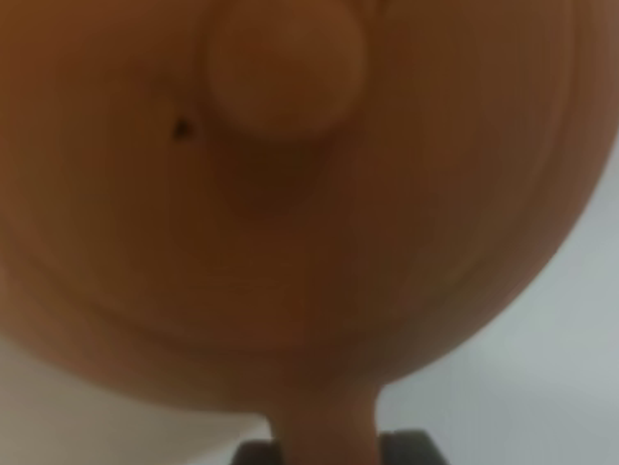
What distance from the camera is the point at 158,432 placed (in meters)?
0.186

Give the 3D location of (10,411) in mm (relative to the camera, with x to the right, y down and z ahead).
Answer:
(-53, 32, 175)

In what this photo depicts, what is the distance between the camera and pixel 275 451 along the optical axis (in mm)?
111

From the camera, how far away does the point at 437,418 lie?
0.685ft

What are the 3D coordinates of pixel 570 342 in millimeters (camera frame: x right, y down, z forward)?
(56, 23, 213)

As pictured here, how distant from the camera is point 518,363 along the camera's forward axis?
21.0 cm

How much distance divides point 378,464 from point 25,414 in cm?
8.9

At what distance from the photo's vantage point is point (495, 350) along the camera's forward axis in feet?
0.679

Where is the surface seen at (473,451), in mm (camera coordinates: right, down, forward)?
(35, 47, 215)

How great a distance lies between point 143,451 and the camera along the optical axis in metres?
0.187

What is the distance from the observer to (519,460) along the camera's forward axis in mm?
220

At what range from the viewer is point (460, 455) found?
0.703ft

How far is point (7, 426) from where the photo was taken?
17.6 cm
